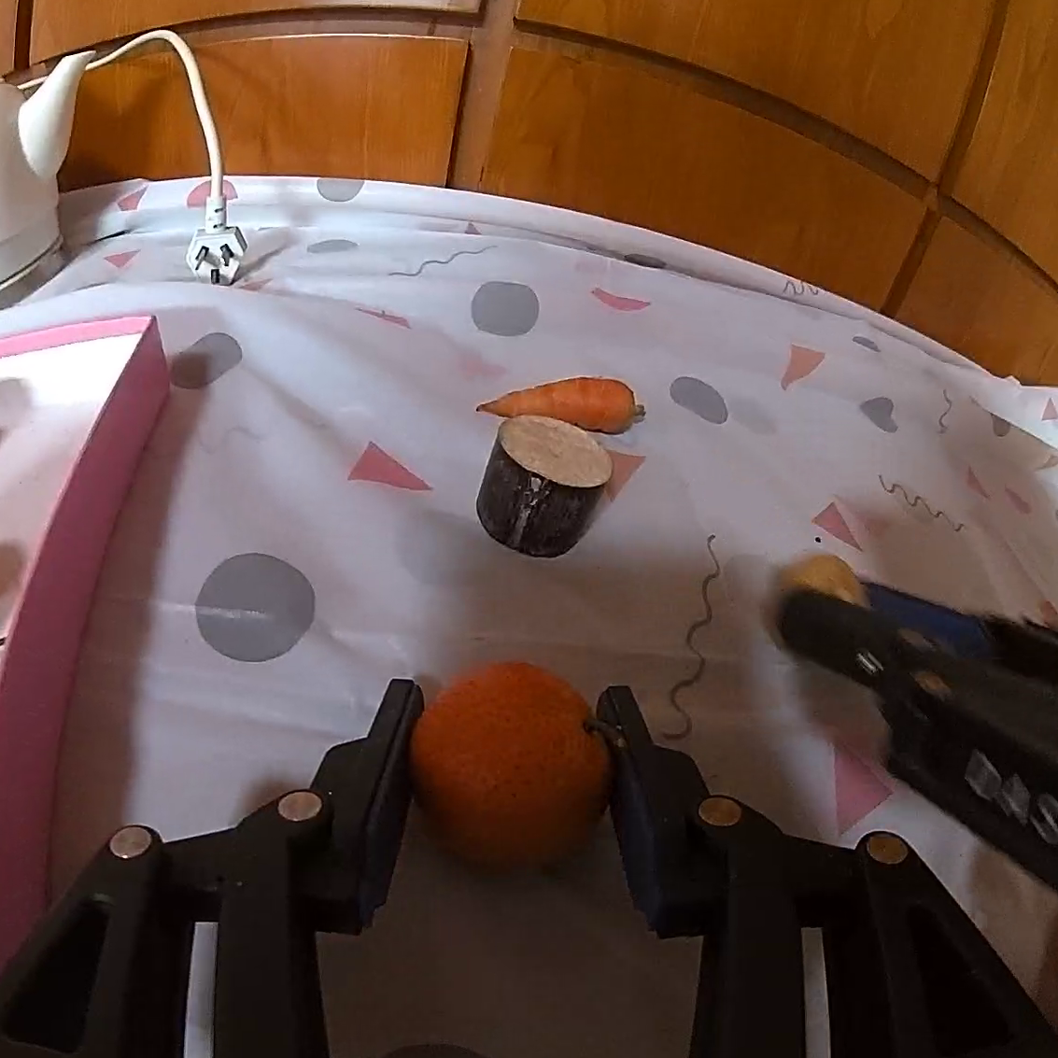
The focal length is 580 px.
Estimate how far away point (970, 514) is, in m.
0.257
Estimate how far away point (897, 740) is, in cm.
7.9
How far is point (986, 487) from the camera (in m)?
0.287
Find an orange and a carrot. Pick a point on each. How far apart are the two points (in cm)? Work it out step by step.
Orange: at (509, 768), depth ≈ 8.9 cm
Carrot: at (602, 404), depth ≈ 21.0 cm
Offset across the image ≈ 9.6 cm
Depth offset = 21.0 - 8.9 = 12.1 cm
Straight-line distance = sqrt(offset across the image^2 + depth offset^2) = sqrt(9.6^2 + 12.1^2) = 15.4 cm
